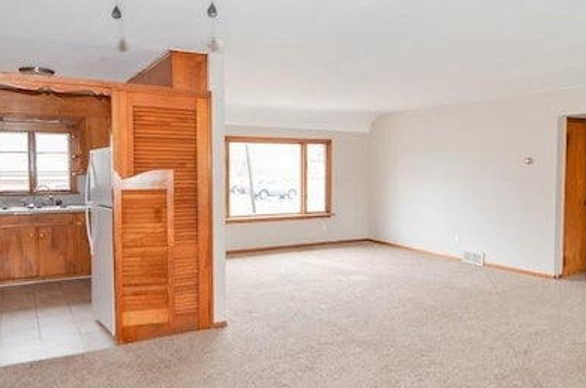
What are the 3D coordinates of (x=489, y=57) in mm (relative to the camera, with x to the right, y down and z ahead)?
(1728, -1216, 4161)

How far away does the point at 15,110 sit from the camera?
5433 mm

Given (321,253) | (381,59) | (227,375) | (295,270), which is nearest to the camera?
(227,375)

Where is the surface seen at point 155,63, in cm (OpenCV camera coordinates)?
(-131, -124, 417)

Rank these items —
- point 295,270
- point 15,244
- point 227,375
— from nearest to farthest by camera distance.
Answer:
point 227,375, point 15,244, point 295,270

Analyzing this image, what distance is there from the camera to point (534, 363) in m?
3.46

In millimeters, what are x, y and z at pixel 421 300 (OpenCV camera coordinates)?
(1354, 1130, 4989)

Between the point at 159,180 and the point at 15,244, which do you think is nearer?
the point at 159,180

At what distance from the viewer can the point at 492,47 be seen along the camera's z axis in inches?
150

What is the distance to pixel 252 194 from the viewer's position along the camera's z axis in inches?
305

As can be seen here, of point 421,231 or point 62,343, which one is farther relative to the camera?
point 421,231

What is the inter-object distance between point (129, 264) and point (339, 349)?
1787 millimetres

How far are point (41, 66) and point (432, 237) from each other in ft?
20.1

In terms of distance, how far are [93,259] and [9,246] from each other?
197 cm

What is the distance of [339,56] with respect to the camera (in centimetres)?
401

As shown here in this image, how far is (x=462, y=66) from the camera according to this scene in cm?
451

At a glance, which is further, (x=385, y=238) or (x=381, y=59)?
(x=385, y=238)

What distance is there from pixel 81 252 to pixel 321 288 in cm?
313

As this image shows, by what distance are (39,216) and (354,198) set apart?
17.8 feet

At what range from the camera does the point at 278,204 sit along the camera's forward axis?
8.03 meters

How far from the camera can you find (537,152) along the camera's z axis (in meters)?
6.12

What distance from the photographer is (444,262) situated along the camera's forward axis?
6949 mm

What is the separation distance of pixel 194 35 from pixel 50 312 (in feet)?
10.1
